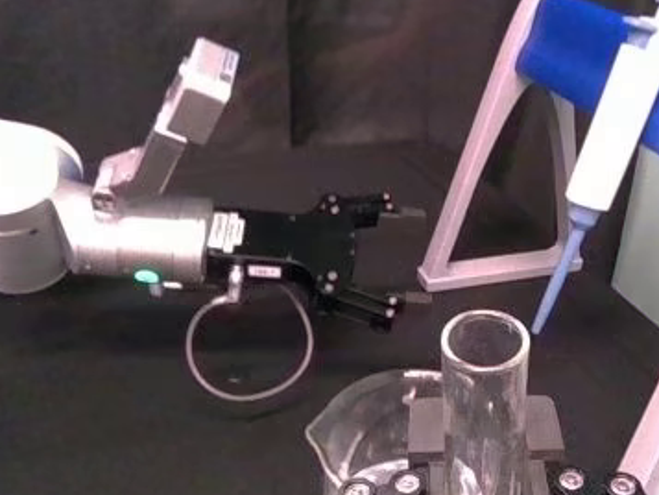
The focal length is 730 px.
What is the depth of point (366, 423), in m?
0.356
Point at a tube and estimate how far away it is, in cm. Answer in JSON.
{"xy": [484, 342], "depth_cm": 14.0}
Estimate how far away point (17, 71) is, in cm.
77.6
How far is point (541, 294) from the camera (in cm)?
67.7
